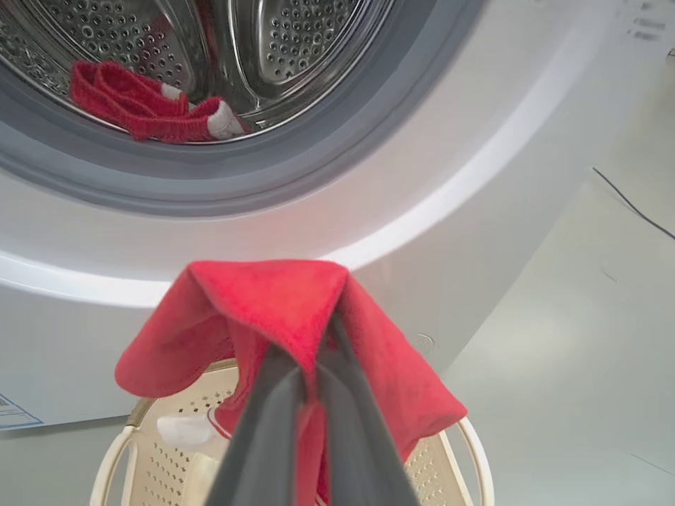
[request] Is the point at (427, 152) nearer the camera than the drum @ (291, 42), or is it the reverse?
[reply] the point at (427, 152)
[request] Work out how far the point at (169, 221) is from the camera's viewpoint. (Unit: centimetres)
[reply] 21.7 centimetres
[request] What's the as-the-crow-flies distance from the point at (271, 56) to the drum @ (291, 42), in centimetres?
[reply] 3.1 centimetres
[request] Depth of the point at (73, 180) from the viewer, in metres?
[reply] 0.183 metres
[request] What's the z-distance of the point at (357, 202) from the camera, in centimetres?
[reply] 24.6 centimetres
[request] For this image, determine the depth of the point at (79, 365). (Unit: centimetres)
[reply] 26.4 centimetres
